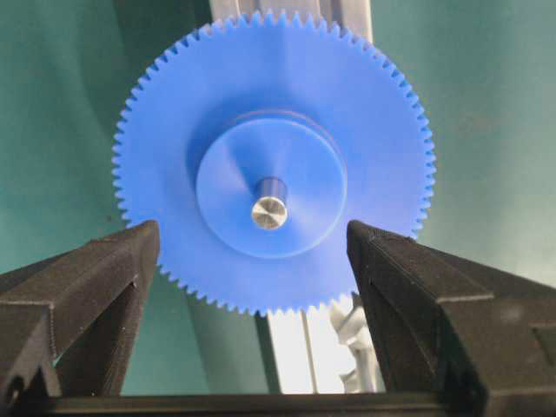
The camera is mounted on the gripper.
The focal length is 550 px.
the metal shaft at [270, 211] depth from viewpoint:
15.8 cm
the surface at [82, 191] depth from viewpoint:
27.8 cm
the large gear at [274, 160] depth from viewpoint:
16.4 cm
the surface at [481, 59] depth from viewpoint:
24.3 cm
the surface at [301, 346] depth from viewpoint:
28.3 cm
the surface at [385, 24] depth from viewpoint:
23.9 cm
